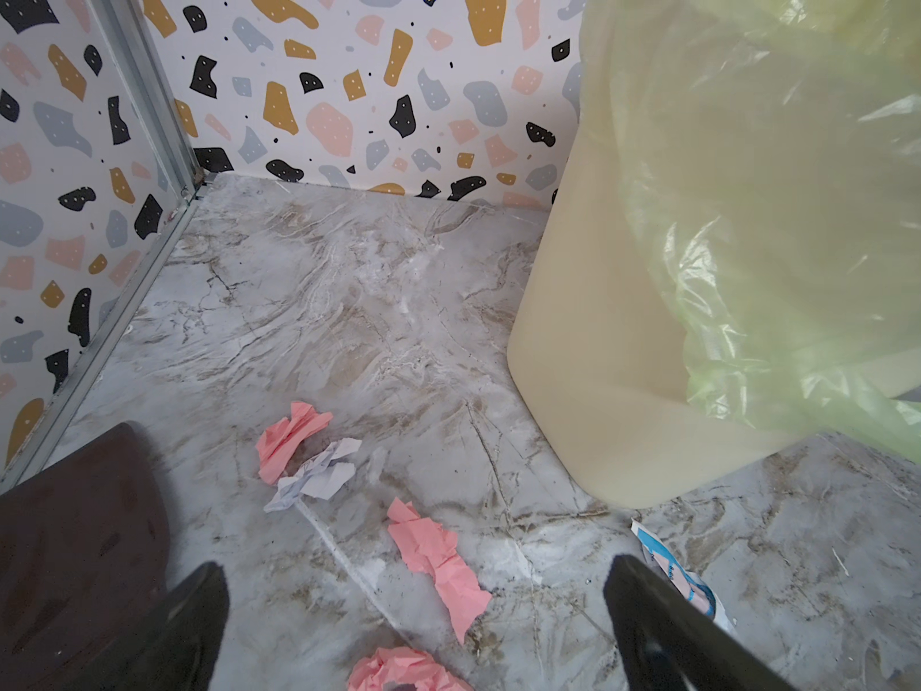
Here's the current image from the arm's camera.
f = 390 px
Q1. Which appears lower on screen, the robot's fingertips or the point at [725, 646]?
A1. The point at [725, 646] is lower in the picture.

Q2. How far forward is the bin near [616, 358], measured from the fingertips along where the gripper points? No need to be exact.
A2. 0.13 m more.

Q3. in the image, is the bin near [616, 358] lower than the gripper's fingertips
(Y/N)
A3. N.

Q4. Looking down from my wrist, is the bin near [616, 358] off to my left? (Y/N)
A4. N.

